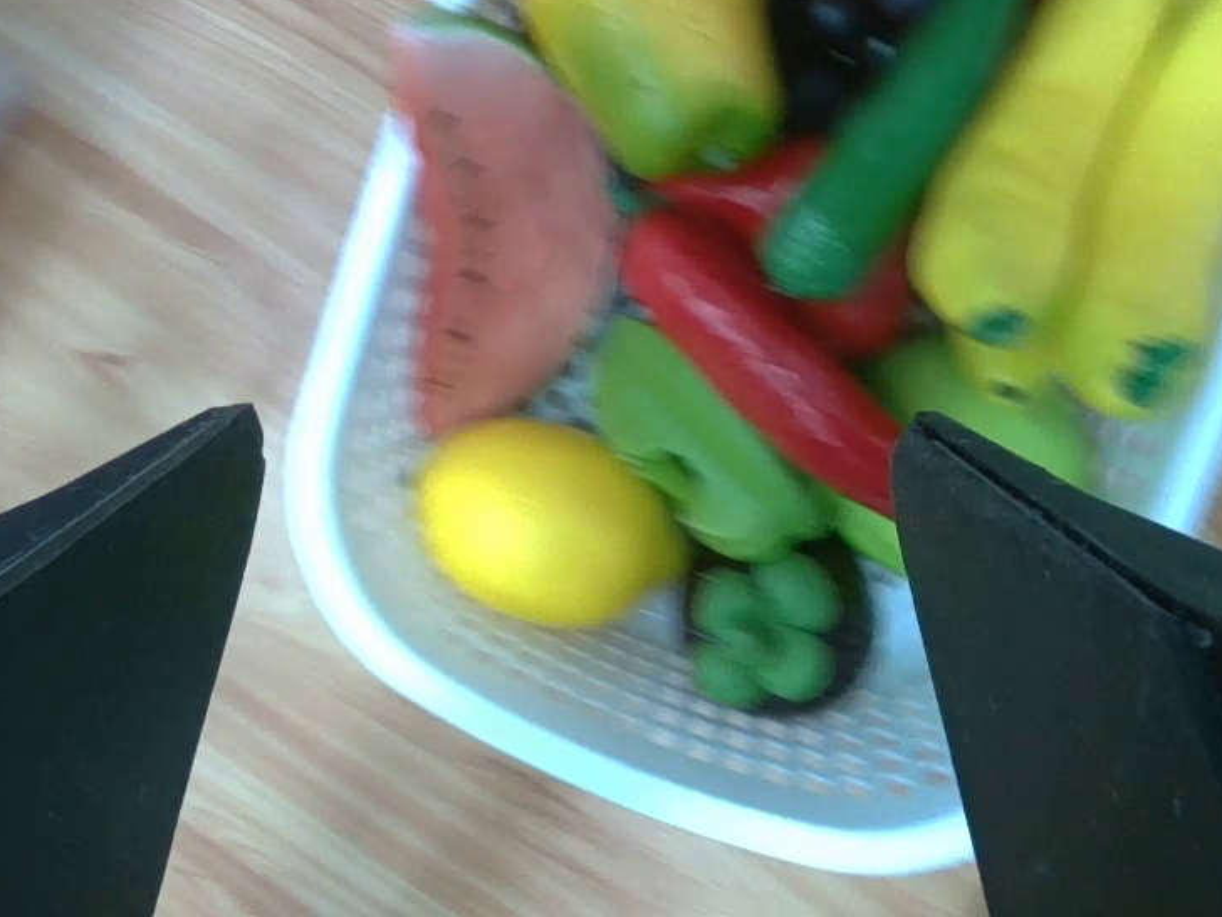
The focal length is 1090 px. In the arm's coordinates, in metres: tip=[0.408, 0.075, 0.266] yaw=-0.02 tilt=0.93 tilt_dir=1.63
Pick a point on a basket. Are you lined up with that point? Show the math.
Basket: pixel (647, 741)
Going straight down, the gripper lands at: (641, 392)
Error right in the image ≈ 0.002 m
Error up in the image ≈ -0.103 m
Image right, in the arm's axes = (cos(yaw), sin(yaw)) = (cos(-0.02), sin(-0.02)) = (1.000, -0.020)
Image up, in the arm's axes = (-sin(yaw), cos(yaw)) = (0.020, 1.000)
Move = error right × image right + error up × image up = 0.002 × (1.000, -0.020) + (-0.103) × (0.020, 1.000) = (0.000, -0.103) m
New position = tip + move = (0.408, 0.075) + (0.000, -0.103) = (0.408, -0.028) m
Distance to move = √(0.000² + (-0.103)²) = 0.103 m
Lined up (within 0.02 m)? 0.103 ≥ 0.02, so no
